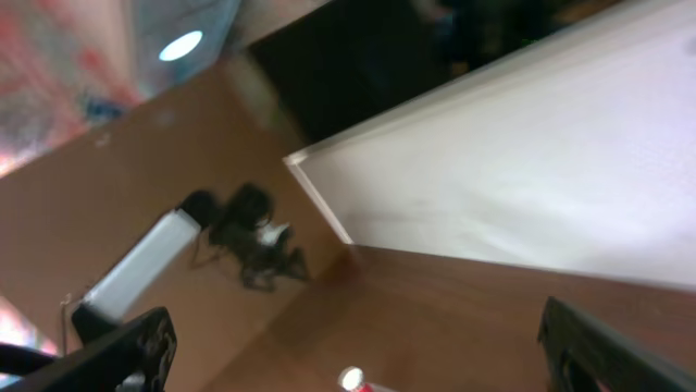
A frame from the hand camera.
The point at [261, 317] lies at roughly 106.6 centimetres from the camera.
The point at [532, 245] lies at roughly 64.8 centimetres from the camera.
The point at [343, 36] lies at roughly 110.8 centimetres from the camera.
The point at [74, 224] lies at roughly 85.5 centimetres from the camera.
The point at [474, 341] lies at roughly 61.4 centimetres from the camera.
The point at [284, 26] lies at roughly 117.9 centimetres from the camera.
